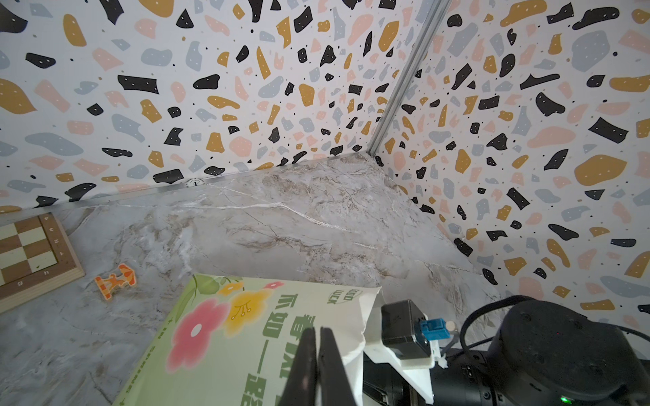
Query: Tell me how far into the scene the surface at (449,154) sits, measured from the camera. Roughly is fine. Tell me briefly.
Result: Measured from the camera, the surface at (449,154) is 68cm away.
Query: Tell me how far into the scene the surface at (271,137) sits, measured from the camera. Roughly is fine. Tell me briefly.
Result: Measured from the camera, the surface at (271,137) is 61cm away.
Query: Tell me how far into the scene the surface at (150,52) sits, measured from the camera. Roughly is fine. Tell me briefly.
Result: Measured from the camera, the surface at (150,52) is 37cm away.
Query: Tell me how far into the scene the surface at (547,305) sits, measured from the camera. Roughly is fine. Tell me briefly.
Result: Measured from the camera, the surface at (547,305) is 17cm away.
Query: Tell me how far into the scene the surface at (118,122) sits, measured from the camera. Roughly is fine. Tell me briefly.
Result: Measured from the camera, the surface at (118,122) is 41cm away.
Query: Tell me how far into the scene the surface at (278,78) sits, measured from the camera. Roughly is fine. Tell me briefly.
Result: Measured from the camera, the surface at (278,78) is 51cm away.
